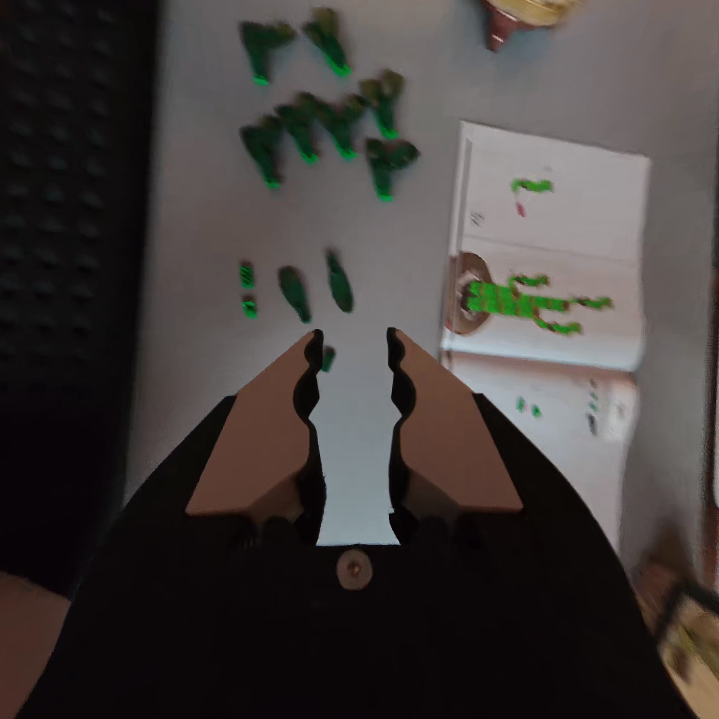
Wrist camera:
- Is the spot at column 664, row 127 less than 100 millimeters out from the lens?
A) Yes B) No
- B) No
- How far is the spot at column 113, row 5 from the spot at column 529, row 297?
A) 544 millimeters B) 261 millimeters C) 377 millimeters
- C) 377 millimeters
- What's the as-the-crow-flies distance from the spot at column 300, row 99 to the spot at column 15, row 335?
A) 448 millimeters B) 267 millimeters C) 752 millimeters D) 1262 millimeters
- B) 267 millimeters
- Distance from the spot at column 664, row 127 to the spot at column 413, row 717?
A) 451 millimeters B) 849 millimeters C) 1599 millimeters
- A) 451 millimeters
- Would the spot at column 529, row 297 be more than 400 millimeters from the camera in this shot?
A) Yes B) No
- B) No
